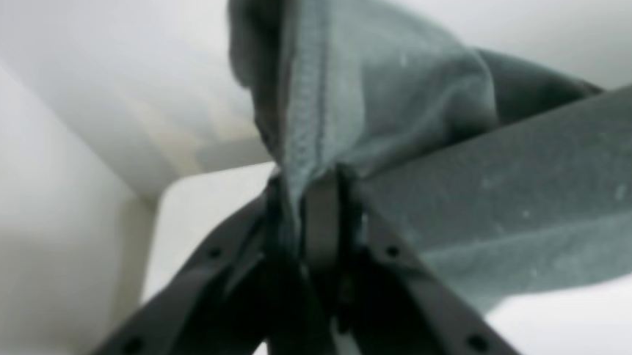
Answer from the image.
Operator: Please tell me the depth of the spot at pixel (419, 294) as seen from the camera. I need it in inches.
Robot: Somewhere near 2.9 in.
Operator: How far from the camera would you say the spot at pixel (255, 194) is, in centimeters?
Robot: Roughly 70.6 cm from the viewpoint.
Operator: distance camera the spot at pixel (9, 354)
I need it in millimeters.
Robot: Roughly 492 mm.
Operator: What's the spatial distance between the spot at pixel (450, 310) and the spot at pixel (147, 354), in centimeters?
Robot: ~5.2 cm
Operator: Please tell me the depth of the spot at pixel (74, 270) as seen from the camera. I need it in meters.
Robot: The spot at pixel (74, 270) sits about 0.602 m away.
